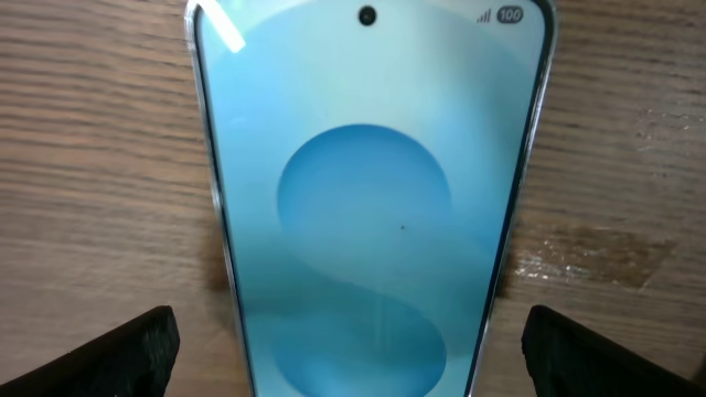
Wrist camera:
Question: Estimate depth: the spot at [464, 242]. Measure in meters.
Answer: Around 0.09 m

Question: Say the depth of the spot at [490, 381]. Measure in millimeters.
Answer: Around 120 mm

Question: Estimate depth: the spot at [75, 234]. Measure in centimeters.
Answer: Around 10 cm

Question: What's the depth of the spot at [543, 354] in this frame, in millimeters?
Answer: Around 87 mm

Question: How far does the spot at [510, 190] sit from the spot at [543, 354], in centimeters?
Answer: Around 4 cm

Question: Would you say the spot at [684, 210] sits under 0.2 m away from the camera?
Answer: Yep

